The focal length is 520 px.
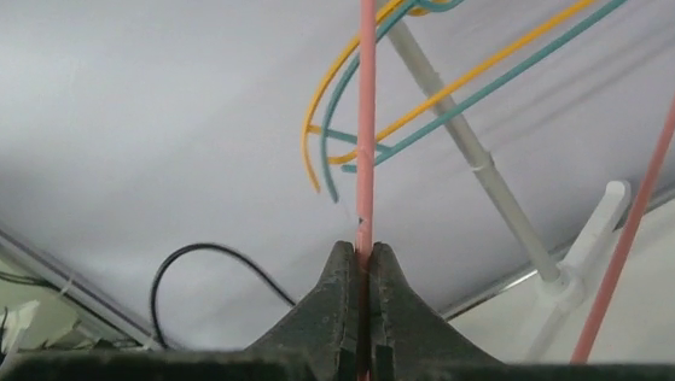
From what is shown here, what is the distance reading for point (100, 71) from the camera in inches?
25.59

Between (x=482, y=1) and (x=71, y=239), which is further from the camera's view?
(x=71, y=239)

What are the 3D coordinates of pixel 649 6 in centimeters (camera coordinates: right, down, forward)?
(37.8, -22.3, 60.3)

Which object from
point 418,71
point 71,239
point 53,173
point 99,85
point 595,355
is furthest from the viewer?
point 71,239

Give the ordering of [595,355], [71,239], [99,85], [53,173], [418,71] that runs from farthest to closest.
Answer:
[71,239], [53,173], [99,85], [595,355], [418,71]

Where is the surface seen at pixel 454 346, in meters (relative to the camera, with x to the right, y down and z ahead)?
(0.018, 0.023, 0.077)

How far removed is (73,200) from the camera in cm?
75.4

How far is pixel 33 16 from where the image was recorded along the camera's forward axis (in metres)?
0.614

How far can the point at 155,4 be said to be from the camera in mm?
607

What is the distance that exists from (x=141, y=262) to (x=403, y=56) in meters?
0.549

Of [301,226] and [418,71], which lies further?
[301,226]

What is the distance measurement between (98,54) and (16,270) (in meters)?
0.370

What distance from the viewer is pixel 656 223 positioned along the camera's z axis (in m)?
0.652

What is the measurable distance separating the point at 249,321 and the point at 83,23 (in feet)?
1.685

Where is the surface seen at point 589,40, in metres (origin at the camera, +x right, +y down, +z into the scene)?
(0.315, -0.187, 0.626)

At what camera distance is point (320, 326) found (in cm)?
8.7

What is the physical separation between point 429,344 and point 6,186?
0.810 m

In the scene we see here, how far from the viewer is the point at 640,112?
0.677 m

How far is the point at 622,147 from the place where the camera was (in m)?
0.706

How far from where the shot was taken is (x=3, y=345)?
0.772m

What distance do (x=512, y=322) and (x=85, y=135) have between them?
0.622 m

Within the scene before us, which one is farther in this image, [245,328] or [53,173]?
[245,328]

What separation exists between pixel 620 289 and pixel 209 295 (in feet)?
1.980
